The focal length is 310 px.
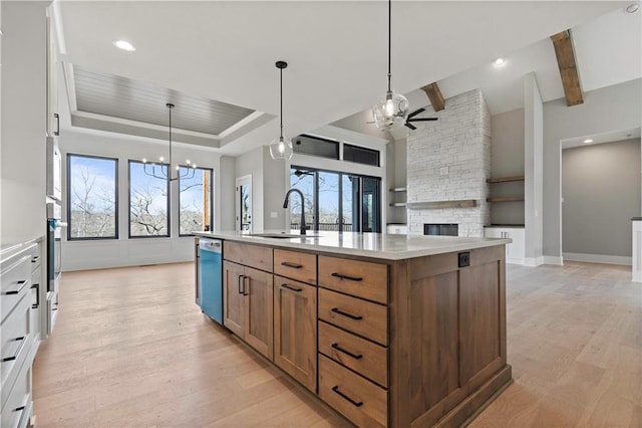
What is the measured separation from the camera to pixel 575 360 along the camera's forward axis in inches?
86.6

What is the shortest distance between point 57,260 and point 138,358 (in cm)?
180

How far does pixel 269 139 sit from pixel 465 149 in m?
4.54

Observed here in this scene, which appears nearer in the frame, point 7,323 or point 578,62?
point 7,323

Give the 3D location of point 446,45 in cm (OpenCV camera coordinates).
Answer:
(125, -167, 306)

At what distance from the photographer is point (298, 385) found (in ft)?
6.04

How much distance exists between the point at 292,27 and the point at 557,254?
706 centimetres

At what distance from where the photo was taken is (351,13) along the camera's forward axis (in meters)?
2.60

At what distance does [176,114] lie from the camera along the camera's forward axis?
5.78 metres

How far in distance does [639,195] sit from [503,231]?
279cm

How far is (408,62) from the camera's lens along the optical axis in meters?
3.41

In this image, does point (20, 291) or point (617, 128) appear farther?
point (617, 128)

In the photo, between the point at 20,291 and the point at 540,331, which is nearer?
the point at 20,291

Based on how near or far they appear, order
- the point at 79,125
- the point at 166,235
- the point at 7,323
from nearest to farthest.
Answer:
the point at 7,323 → the point at 79,125 → the point at 166,235

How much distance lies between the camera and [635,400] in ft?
5.60

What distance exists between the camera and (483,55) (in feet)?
10.5

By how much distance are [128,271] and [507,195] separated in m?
8.31

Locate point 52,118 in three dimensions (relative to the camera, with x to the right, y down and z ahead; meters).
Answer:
(-2.40, -0.86, 2.76)

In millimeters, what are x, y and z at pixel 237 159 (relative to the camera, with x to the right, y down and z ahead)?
(-2176, -1420, 8008)

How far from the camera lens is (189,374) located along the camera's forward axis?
6.70ft

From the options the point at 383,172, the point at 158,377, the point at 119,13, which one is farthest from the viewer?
the point at 383,172

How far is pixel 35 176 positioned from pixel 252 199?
199 inches

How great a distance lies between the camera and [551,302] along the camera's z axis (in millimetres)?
3621
